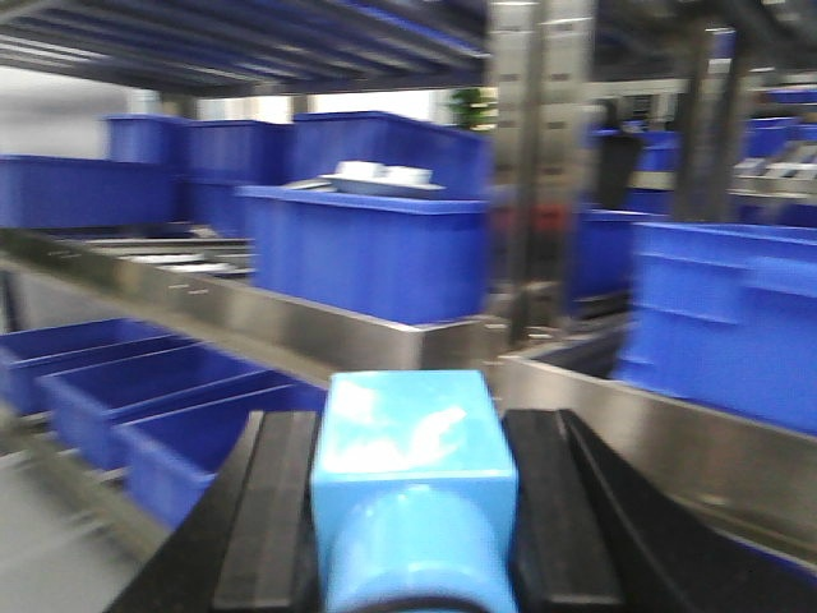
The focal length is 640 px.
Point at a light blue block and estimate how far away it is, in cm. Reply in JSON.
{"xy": [411, 454], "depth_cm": 10.0}
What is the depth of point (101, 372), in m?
1.738
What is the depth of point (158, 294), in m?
1.050
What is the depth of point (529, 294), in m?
0.758
